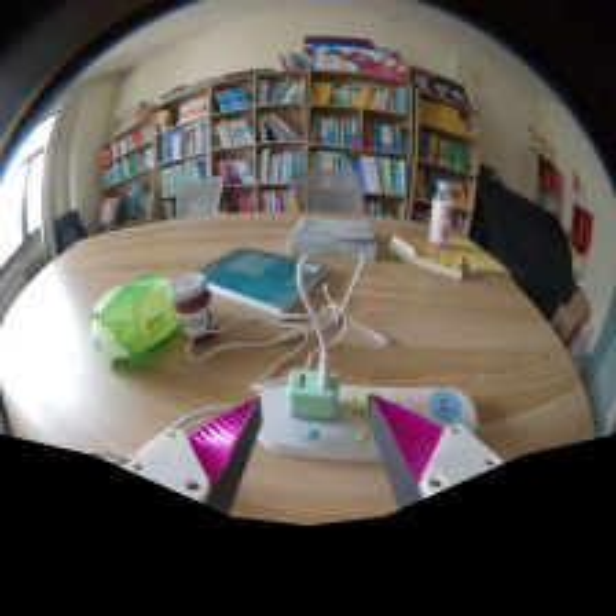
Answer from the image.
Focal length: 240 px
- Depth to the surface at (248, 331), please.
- 34.5 centimeters
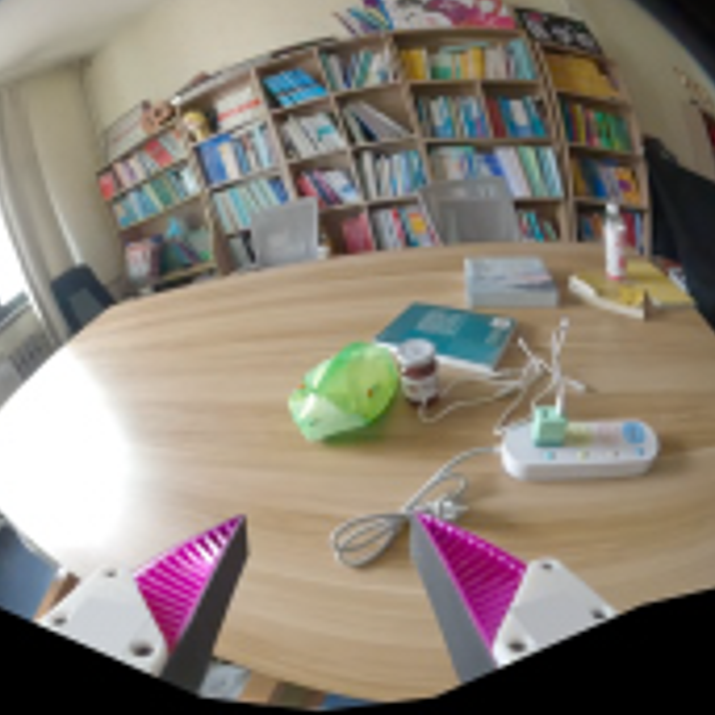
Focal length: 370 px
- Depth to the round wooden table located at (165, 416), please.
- 66.9 centimeters
